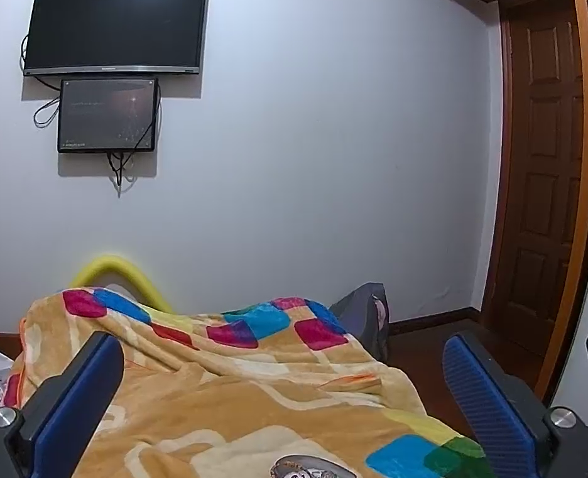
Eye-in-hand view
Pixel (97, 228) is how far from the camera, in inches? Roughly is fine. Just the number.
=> 57
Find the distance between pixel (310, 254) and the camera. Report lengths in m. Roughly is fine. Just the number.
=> 1.81
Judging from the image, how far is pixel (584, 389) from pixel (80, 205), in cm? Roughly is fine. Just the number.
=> 203
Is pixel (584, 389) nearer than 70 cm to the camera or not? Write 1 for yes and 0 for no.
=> 0
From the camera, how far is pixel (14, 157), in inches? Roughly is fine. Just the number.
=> 49
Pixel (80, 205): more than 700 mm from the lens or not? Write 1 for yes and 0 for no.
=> 1
